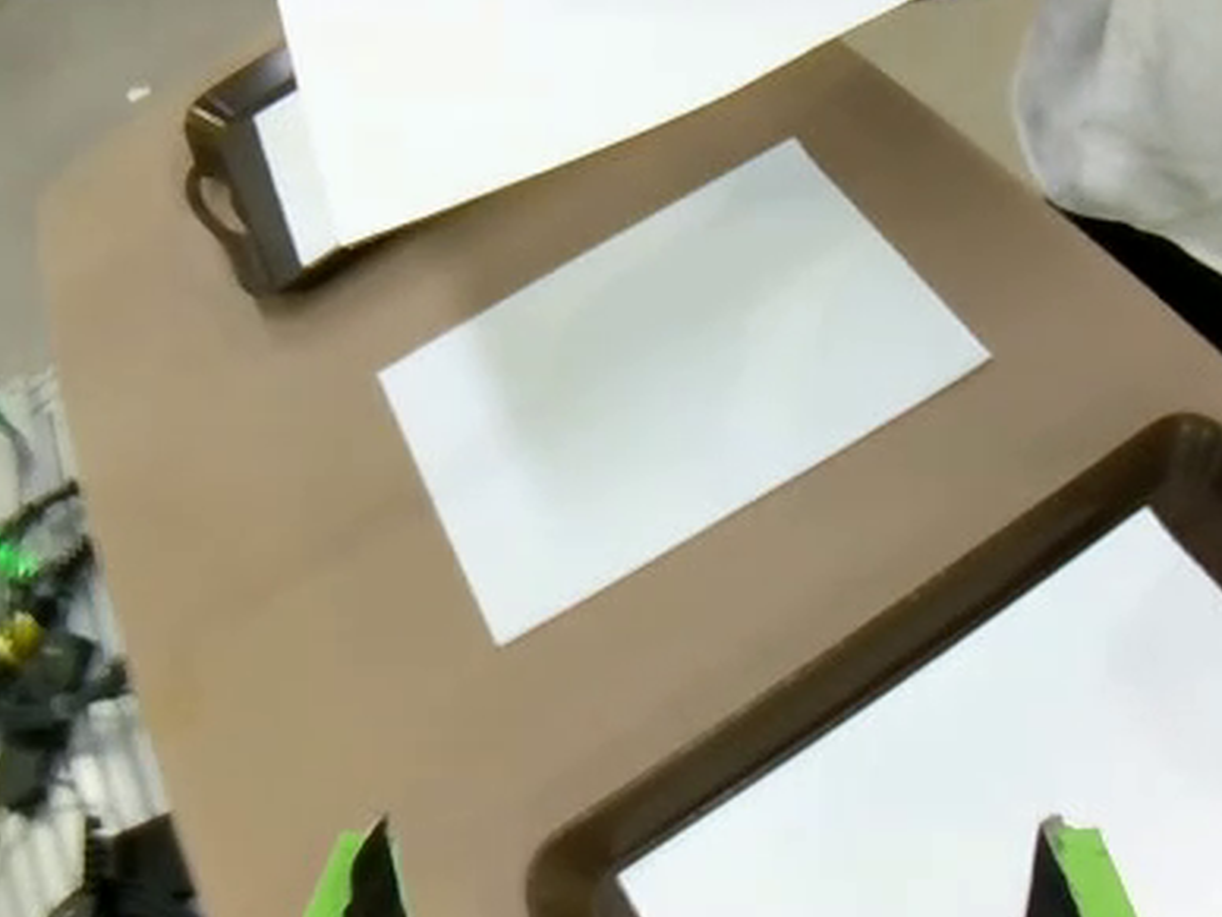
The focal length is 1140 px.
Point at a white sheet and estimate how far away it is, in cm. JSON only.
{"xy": [836, 909], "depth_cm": 45.9}
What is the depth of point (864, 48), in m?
2.057
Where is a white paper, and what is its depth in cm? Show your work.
Pixel: (751, 332)
Opposite edges: (439, 510), (889, 250)
Size in pixels = √((889 - 439)² + (510 - 250)²) = 520 px
Actual size ≈ 29.0 cm
Distance = focal length · actual size / size in pixels = 1140 · 29.0 / 520 = 63.6 cm
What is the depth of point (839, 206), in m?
0.655
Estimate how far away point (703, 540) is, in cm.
56.7
